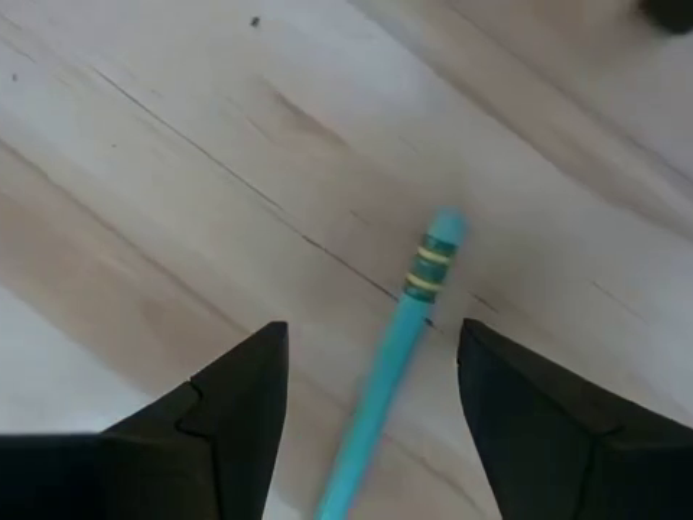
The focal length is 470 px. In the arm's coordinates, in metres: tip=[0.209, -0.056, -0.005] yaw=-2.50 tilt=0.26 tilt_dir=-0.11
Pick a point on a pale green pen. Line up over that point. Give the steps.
Pale green pen: pixel (404, 325)
Spot straight below the gripper: (374, 339)
Offset right in the image ≈ 0.007 m
Offset up in the image ≈ 0.005 m
Image right, in the arm's axes = (cos(yaw), sin(yaw)) = (cos(-2.50), sin(-2.50)) = (-0.801, -0.598)
Image up, in the arm's axes = (-sin(yaw), cos(yaw)) = (0.598, -0.801)
Move = offset right × image right + offset up × image up = 0.007 × (-0.801, -0.598) + 0.005 × (0.598, -0.801) = (-0.003, -0.008) m
Goal = tip + move = (0.209, -0.056) + (-0.003, -0.008) = (0.206, -0.064) m
Length of the move = √((-0.003)² + (-0.008)²) = 0.009 m
Lined up before moving (within 0.02 m)? 0.009 < 0.02, so yes
